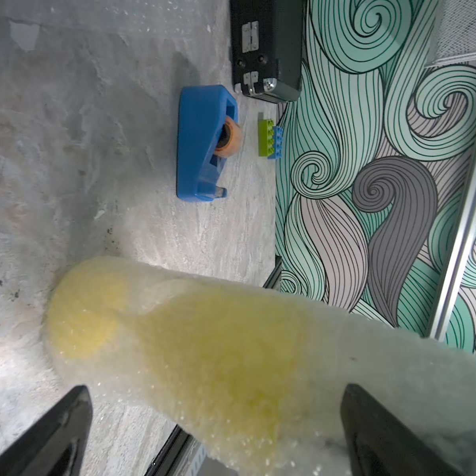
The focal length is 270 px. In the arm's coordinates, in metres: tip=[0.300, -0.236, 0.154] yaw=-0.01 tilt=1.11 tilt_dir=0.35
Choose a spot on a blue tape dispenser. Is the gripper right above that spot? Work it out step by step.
Blue tape dispenser: pixel (198, 136)
Where the gripper would land: (3, 312)
Gap right in the picture ≈ 0.184 m
Gap up in the picture ≈ 0.130 m
Picture right, in the arm's axes = (cos(yaw), sin(yaw)) = (cos(-0.01), sin(-0.01)) = (1.000, -0.010)
Picture up, in the arm's axes = (-sin(yaw), cos(yaw)) = (0.010, 1.000)
Move = gap right × picture right + gap up × picture up = 0.184 × (1.000, -0.010) + 0.130 × (0.010, 1.000) = (0.185, 0.128) m
Target = tip + move = (0.300, -0.236) + (0.185, 0.128) = (0.485, -0.108) m
Distance to move = √(0.185² + 0.128²) = 0.225 m
Lined up (within 0.02 m)? 0.225 ≥ 0.02, so no
